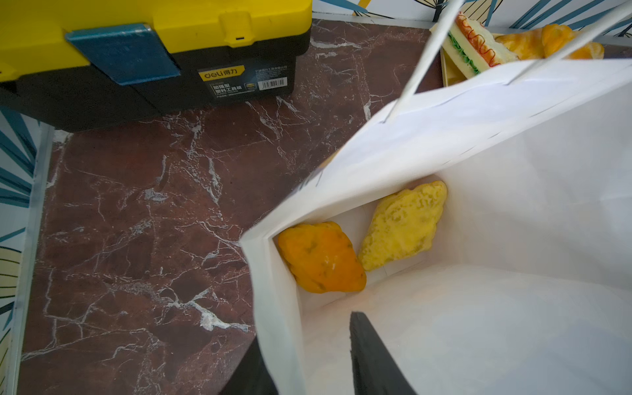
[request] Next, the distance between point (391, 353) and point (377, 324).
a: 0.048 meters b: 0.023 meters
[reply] a
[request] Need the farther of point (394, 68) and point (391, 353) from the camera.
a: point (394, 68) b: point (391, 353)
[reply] a
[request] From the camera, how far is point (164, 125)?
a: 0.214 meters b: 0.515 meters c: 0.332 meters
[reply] c
